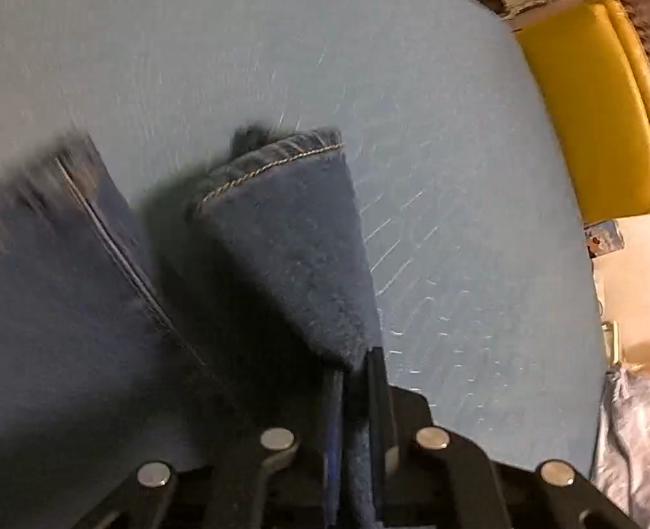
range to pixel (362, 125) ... 27.1 cm
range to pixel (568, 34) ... 111.4 cm
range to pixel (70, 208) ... 12.1 cm
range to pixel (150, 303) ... 14.1 cm
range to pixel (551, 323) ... 61.3 cm
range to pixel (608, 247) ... 185.8 cm
